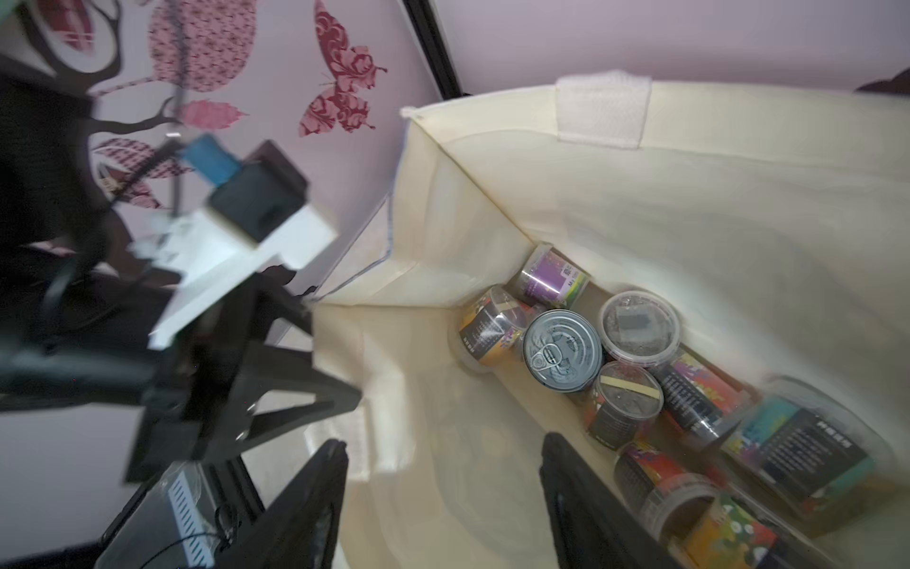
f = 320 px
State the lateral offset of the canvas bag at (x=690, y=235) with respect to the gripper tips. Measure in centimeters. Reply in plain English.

Centering the tool tip on the canvas bag at (x=690, y=235) calls for a sideways translation of 15.9 cm to the right.

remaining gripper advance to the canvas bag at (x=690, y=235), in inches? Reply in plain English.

The canvas bag at (x=690, y=235) lies ahead of the gripper tips, along the gripper axis, by 5.4 in.

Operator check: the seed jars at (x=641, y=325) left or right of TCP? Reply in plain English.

With respect to the fingers, the seed jars at (x=641, y=325) is located on the right.

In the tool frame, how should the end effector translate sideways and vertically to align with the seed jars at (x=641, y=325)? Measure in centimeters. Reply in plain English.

The alignment correction needed for the seed jars at (x=641, y=325) in the gripper's own frame is 18.9 cm to the right and 9.2 cm down.

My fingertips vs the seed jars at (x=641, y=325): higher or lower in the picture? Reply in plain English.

In the picture, the fingertips appear lower than the seed jars at (x=641, y=325).

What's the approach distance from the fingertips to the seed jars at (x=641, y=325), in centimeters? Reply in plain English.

Along where the gripper points, the separation between its tips and the seed jars at (x=641, y=325) is 19.8 cm.

